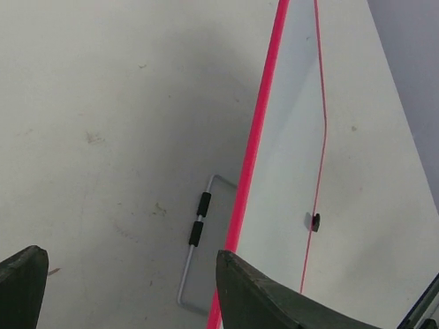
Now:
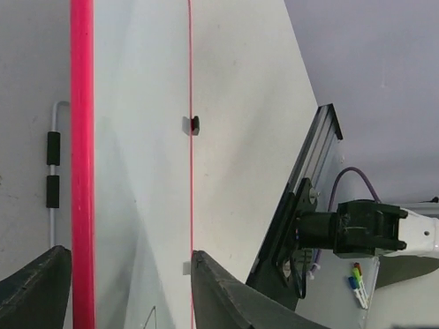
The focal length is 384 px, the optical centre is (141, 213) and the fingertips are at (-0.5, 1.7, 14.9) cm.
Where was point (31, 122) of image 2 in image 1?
[194, 182]
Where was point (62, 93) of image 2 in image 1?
[219, 171]
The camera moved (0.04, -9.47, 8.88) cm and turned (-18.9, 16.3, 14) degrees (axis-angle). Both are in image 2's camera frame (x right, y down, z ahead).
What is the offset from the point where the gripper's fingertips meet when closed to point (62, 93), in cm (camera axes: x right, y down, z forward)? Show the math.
Same point in image 1: (219, 171)
Lens distortion: small
With the camera's turn undone = (219, 171) rotated by (18.9, -16.3, -14) degrees = (81, 29)
Disparity in y = 29 − 93 = -64 px
Pixels from centre = 29 − 213 = -184 px
Depth = (focal length × move down − pixels from centre × move ahead) / disparity = (384 × (-9.47) − (-184) × 8.88) / (-64) = (-3636.48 − (-1633.92)) / (-64) = -2002.56 / (-64) = 31.3 cm
Right of the camera = (x − centre x) × depth / focal length = (62 − 141) × 31.3 / 384 = -6.4 cm
Down from the camera = (y − centre y) × depth / focal length = (93 − 213) × 31.3 / 384 = -9.8 cm
Offset = (right, down, depth) − fingertips = (-6.4, -9.8, 31.3) − (-0.5, 1.7, 14.9) = (-5.9, -11.5, 16.4) cm
Would the fingertips close on that exact spot? no
